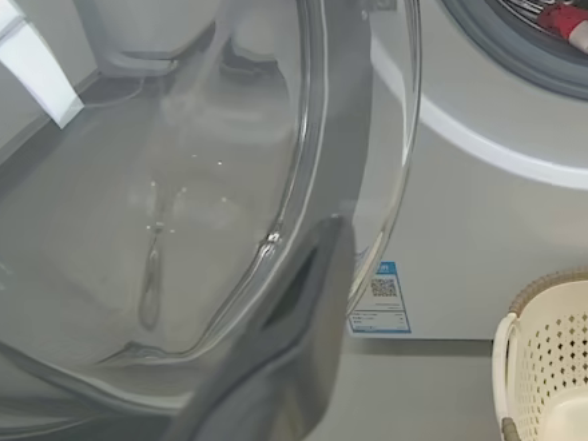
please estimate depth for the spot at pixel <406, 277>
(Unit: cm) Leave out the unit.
61.4

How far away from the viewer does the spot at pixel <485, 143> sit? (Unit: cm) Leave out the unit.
51.0

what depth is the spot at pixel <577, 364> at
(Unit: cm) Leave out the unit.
56.7

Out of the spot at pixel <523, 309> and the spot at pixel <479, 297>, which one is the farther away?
spot at pixel <479, 297>

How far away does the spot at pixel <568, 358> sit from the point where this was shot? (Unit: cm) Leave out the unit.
56.5

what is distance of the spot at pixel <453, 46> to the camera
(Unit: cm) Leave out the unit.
47.2

